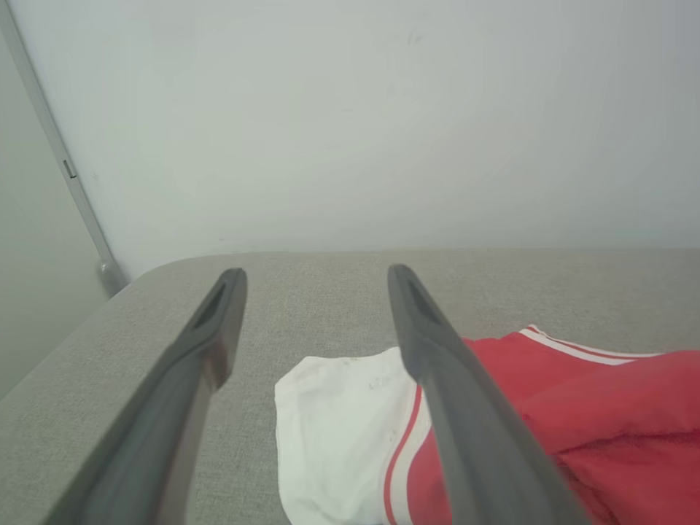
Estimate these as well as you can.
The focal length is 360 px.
[INFO] depth reading for the white sleeve at pixel (336, 423): 251 millimetres
[INFO] measured depth of pixel (429, 66): 526 millimetres
[INFO] estimated 3D distance, pixel (345, 151) to the white sleeve at pixel (336, 423): 462 millimetres
